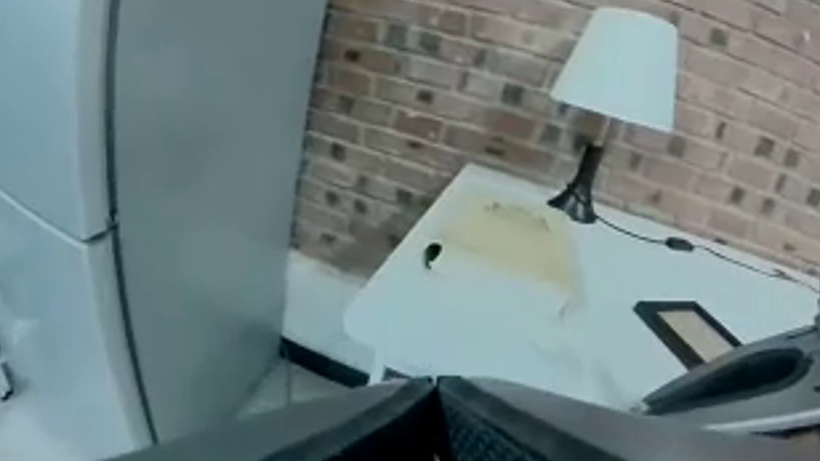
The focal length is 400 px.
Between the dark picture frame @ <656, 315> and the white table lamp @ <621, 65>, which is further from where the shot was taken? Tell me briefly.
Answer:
The farther one is the white table lamp.
